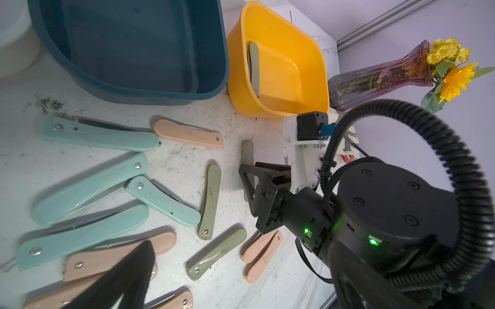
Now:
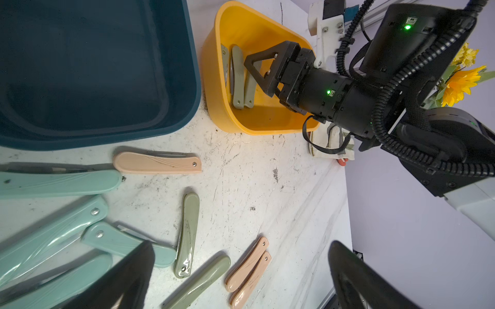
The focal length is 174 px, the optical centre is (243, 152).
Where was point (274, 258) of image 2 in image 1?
[285, 240]
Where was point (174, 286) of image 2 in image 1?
[197, 248]
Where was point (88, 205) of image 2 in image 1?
[132, 159]
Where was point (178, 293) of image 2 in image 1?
[200, 254]
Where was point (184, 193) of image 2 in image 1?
[208, 164]
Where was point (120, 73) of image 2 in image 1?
[161, 55]
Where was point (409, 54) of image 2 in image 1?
moved
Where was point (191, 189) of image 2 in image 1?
[213, 161]
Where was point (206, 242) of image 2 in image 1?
[225, 213]
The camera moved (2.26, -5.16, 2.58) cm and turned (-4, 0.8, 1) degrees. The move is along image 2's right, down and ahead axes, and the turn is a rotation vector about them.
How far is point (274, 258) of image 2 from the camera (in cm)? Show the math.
Match in image 1: (285, 240)
Lens distortion: small, but non-square pixels can throw off triangulation
Depth by eye ≈ 33.6 cm
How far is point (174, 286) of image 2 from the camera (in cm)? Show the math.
Match in image 1: (197, 248)
Lens distortion: small, but non-square pixels can throw off triangulation
Depth by eye ≈ 21.9 cm
